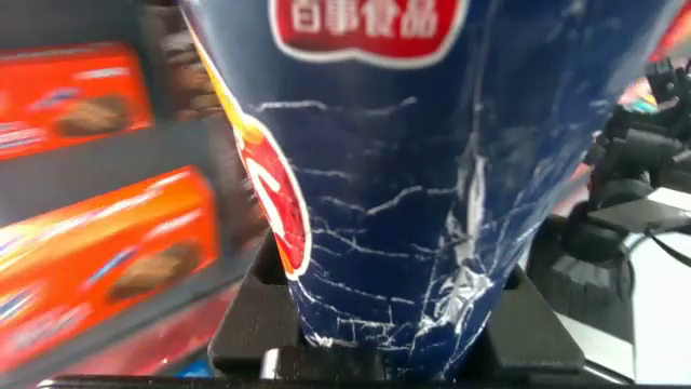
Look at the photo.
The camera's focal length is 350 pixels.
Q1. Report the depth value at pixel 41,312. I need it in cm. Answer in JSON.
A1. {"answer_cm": 24.3}

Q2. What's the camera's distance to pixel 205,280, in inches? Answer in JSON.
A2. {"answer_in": 13.2}

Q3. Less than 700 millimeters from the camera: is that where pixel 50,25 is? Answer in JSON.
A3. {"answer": true}

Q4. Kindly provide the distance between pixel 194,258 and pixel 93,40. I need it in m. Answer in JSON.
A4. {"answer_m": 0.273}

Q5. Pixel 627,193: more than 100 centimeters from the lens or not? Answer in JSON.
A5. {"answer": false}

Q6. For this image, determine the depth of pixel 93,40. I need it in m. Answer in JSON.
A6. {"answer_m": 0.383}

